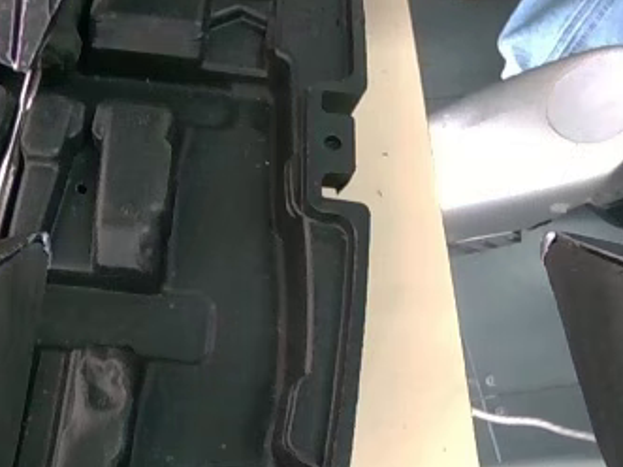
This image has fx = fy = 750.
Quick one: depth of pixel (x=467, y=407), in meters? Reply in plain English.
Pixel (x=467, y=407) has a depth from the camera of 0.214 meters.

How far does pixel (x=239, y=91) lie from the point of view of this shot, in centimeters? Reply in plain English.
Relative to the camera, pixel (x=239, y=91) sits at a depth of 23.6 centimeters.

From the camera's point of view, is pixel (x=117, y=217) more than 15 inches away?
No.

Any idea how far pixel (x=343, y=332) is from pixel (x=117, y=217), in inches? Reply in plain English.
As the crow flies, pixel (x=343, y=332) to pixel (x=117, y=217) is 2.6 inches.

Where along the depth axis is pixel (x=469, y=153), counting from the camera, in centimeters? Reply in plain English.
Pixel (x=469, y=153) has a depth from the camera of 46.5 centimeters.

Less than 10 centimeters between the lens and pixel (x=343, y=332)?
No.

